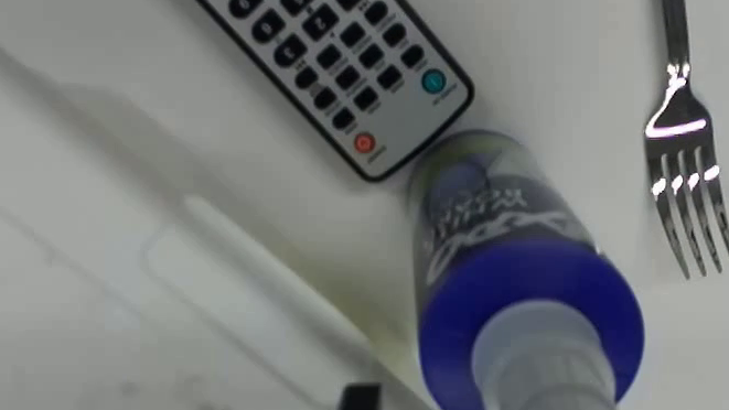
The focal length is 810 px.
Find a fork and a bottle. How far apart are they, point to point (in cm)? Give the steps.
Fork: pixel (683, 162), depth ~ 30.1 cm
Bottle: pixel (531, 333), depth ~ 18.4 cm
Difference across the image ~ 9.3 cm
Depth difference = 30.1 - 18.4 = 11.7 cm
Distance = sqrt(difference across the image**2 + depth difference**2) = sqrt(9.3**2 + 11.7**2) = 14.9 cm
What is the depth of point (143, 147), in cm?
28.5
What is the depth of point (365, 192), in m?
0.30
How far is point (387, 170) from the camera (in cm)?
28.0
